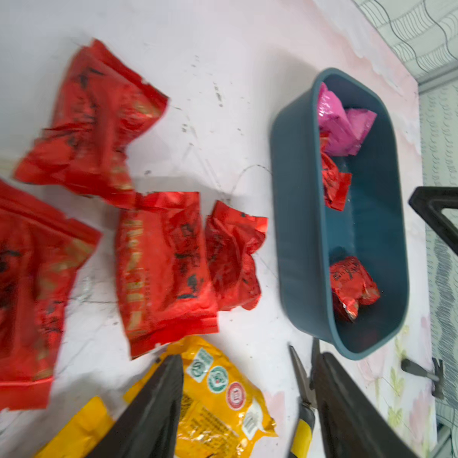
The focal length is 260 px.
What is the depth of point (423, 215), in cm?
21.0
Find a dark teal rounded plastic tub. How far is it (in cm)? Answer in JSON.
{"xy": [321, 234], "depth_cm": 20.6}
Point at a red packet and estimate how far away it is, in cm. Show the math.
Pixel: (166, 294)
Edges: (149, 194), (173, 341)
Apparent span = sqrt((173 - 149)^2 + (341 - 194)^2) = 149 px
True span ≈ 8.7 cm
Depth = focal length * true span / apparent span = 260 * 8.7 / 149 = 15.2 cm
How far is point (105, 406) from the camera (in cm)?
15.7
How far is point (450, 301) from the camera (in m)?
0.560
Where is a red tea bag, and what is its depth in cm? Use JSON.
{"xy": [234, 231], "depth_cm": 18.8}
